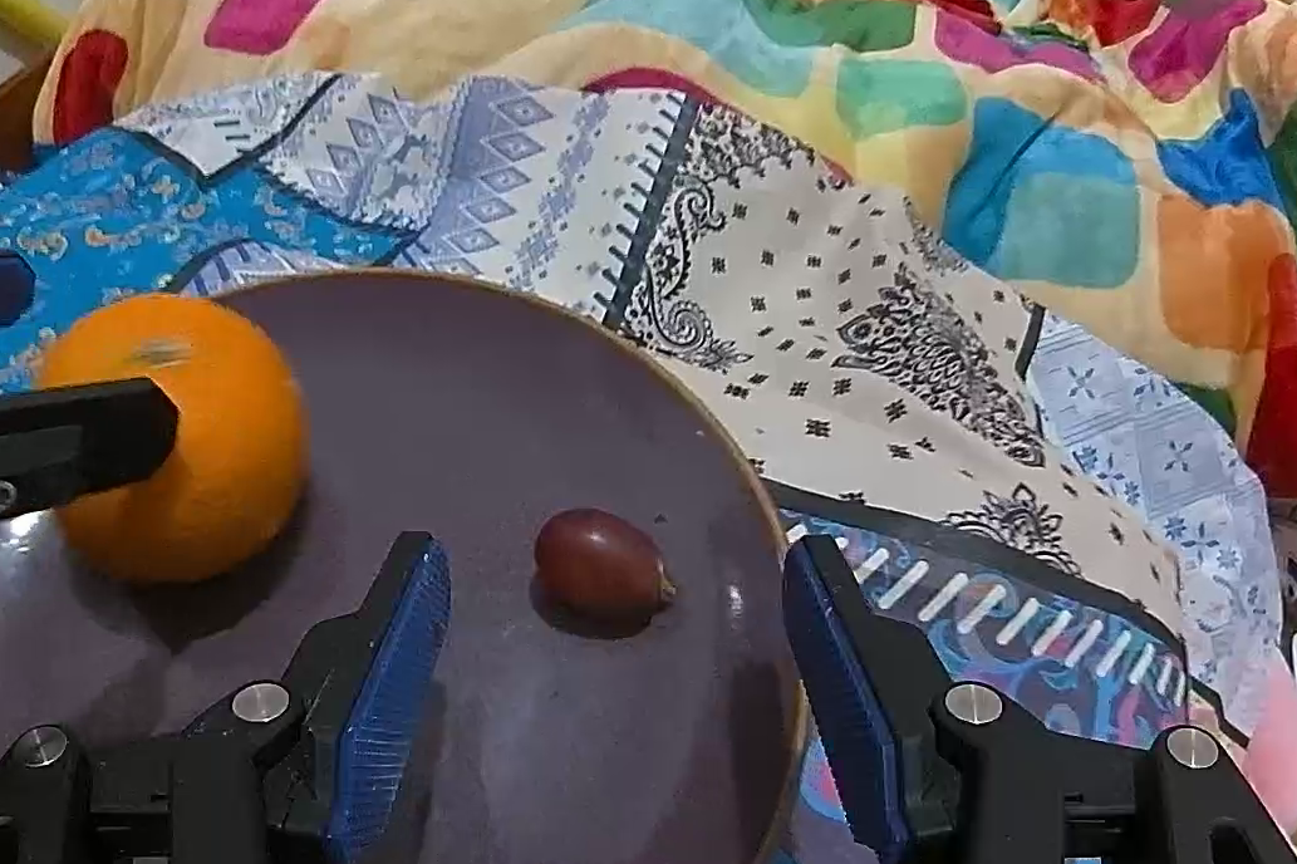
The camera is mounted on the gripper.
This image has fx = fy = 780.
Please tell me the depth of the small dark red fruit as seen from the camera. 149 mm
How about the small dark red fruit, does it exceed 60 mm across? Write 1 for yes and 0 for no. 0
